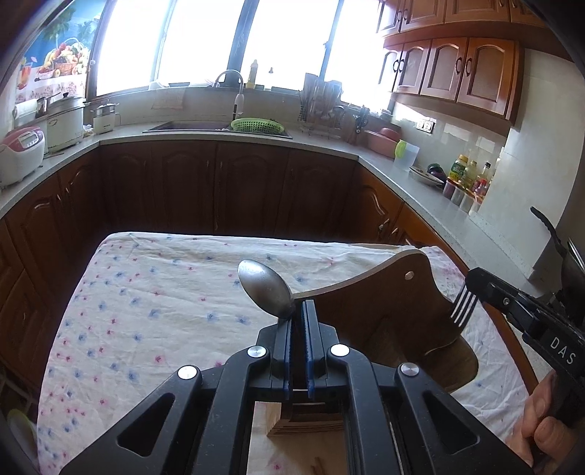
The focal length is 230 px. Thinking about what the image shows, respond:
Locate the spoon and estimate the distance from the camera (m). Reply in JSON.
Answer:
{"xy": [265, 288], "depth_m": 0.101}

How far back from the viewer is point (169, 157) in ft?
2.888

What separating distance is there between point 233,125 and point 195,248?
3.082 feet

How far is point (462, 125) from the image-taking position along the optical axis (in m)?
0.885

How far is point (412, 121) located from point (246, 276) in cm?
180.6

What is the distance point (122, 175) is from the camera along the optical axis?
0.857 meters

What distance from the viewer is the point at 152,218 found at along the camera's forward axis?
104.4cm

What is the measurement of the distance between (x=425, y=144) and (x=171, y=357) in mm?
1660

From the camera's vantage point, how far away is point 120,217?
984 millimetres

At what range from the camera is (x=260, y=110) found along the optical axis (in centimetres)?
124.9

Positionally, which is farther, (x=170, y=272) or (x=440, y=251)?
(x=440, y=251)

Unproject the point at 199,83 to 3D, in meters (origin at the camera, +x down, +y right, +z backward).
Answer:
(-1.132, -0.658, -1.102)

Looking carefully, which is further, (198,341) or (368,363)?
(198,341)

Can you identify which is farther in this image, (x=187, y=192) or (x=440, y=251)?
(x=187, y=192)

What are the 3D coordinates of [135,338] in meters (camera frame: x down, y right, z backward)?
(0.098, -0.179, -0.190)

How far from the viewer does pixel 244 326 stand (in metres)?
0.243

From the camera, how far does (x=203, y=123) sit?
3.891ft

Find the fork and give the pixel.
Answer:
[463, 306]

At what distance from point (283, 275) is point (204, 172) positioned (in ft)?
2.873
